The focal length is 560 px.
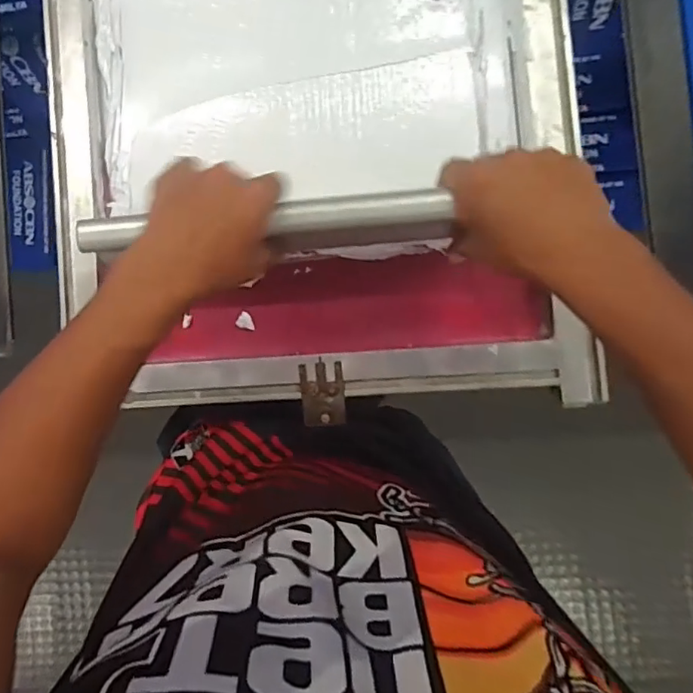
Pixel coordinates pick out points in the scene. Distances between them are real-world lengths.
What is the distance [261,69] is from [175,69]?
8.6cm

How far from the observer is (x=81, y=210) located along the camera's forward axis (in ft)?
1.586

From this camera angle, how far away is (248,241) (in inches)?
13.91

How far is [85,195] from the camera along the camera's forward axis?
0.481 metres

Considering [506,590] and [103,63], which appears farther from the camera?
[103,63]

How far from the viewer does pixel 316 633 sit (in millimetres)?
280

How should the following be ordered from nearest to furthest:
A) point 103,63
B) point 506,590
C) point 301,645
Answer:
point 301,645, point 506,590, point 103,63

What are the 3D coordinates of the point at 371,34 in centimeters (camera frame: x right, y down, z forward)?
(2.3, -29.7, 49.4)

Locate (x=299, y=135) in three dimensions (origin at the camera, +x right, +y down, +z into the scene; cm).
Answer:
(-4.6, -20.4, 50.5)

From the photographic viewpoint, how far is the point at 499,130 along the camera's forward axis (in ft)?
1.709

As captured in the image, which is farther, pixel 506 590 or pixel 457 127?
pixel 457 127

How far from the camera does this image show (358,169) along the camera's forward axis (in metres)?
0.513

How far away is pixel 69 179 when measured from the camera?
18.72 inches

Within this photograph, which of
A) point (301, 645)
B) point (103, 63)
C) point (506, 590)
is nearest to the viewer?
point (301, 645)

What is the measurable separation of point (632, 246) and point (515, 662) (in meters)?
0.223

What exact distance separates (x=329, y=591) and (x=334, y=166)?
35.2 cm

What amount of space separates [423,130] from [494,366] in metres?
0.221

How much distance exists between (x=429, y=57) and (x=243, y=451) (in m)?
0.415

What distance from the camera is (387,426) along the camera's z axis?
0.749m

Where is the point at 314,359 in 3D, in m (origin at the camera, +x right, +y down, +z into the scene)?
(-0.033, 0.006, 0.518)

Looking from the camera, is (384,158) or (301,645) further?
(384,158)

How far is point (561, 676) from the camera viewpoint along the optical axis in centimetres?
28.3

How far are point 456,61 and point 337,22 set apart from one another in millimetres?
118
